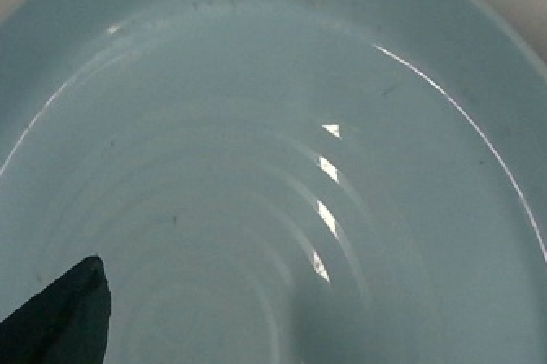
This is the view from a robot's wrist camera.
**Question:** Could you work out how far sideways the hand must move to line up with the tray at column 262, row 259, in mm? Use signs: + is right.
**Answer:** -21

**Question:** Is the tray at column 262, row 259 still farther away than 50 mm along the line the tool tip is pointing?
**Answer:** no

